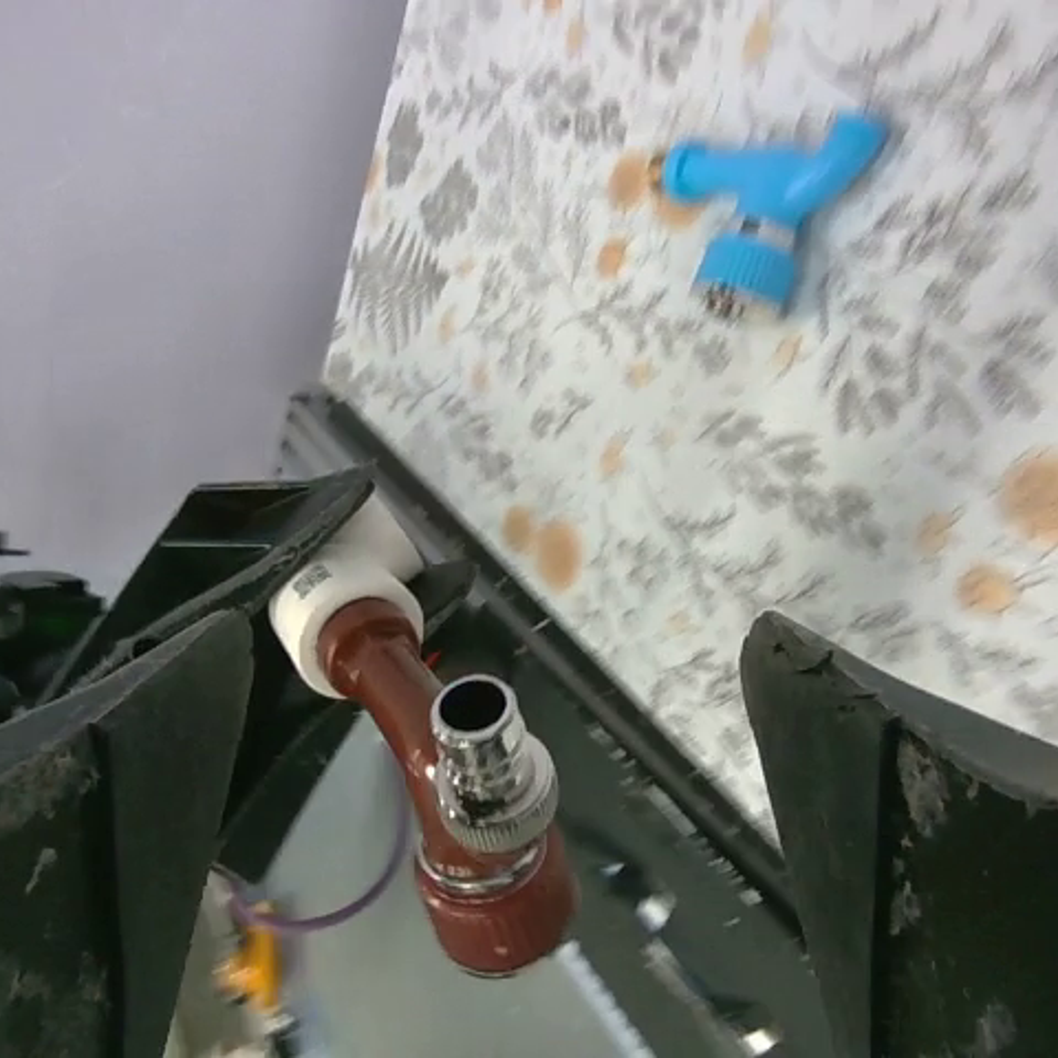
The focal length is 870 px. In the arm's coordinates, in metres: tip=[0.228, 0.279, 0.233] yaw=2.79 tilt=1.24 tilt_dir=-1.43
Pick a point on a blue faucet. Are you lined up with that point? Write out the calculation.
Blue faucet: at (783, 186)
Where the gripper would land if it went straight down: (1047, 618)
Gap right in the picture ~ -0.073 m
Gap up in the picture ~ 0.169 m
Picture right, in the arm's axes = (cos(yaw), sin(yaw)) = (cos(2.79), sin(2.79)) = (-0.939, 0.344)
Picture up, in the arm's axes = (-sin(yaw), cos(yaw)) = (-0.344, -0.939)
Move = gap right * picture right + gap up * picture up = -0.073 * (-0.939, 0.344) + 0.169 * (-0.344, -0.939) = (0.010, -0.184) m
New position = tip + move = (0.228, 0.279) + (0.010, -0.184) = (0.238, 0.095) m
Distance to move = sqrt(0.010**2 + (-0.184)**2) = 0.184 m
Lined up (within 0.02 m)? 0.184 >= 0.02, so no
